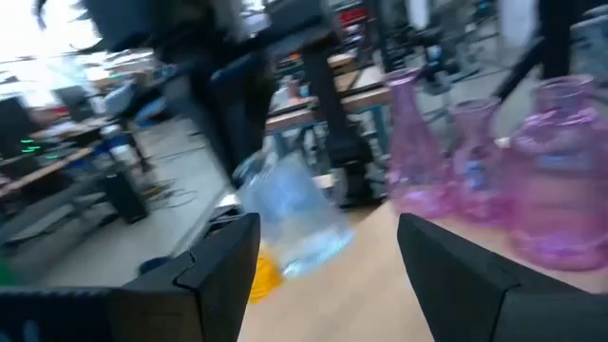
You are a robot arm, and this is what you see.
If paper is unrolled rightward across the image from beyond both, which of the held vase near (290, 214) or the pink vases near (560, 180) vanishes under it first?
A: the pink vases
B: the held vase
B: the held vase

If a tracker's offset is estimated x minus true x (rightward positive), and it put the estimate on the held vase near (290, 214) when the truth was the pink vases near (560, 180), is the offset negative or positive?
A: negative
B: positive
A: negative

